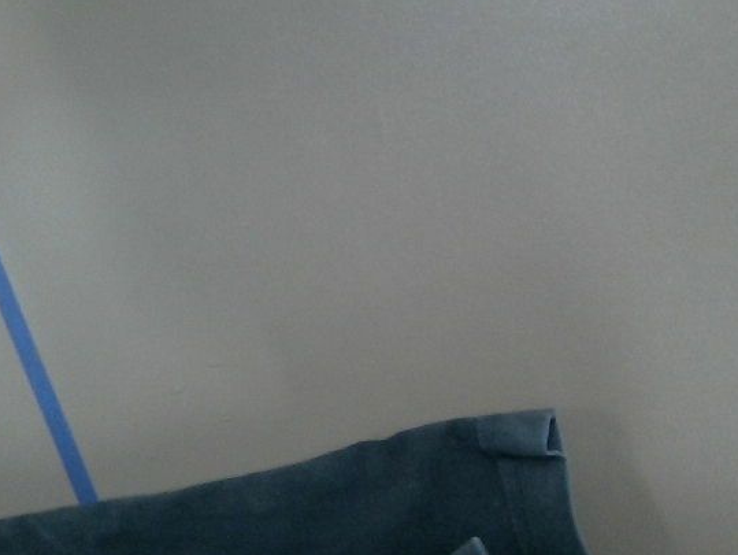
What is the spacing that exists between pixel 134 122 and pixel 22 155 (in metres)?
0.05

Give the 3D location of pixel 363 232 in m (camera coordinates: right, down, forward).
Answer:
(-0.002, -0.016, 0.222)

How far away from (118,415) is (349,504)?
0.327 feet

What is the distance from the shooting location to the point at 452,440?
8.47 inches

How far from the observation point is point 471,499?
213 mm

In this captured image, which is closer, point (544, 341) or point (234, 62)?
point (544, 341)

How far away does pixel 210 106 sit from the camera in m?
0.23

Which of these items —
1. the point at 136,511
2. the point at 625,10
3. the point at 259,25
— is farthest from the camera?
the point at 136,511

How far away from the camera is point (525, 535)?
0.681ft

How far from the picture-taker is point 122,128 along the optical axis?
24.3 centimetres

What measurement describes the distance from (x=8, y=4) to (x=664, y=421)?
0.29 m

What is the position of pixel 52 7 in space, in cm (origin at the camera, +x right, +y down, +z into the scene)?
(-12.2, -10.4, 24.7)

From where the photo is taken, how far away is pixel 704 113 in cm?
19.1

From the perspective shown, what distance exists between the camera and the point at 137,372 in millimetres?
248

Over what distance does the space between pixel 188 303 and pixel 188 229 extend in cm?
2.8

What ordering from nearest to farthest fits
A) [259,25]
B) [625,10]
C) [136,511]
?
[625,10]
[259,25]
[136,511]

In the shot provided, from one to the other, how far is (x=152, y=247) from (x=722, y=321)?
200mm

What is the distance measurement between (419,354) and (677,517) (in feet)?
0.32

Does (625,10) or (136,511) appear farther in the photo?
(136,511)

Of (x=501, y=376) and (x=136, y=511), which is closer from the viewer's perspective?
(x=501, y=376)

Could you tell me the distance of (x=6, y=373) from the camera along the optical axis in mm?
264

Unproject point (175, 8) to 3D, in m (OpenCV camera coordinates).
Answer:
(-0.071, -0.098, 0.234)

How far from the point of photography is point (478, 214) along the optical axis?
21.1 centimetres
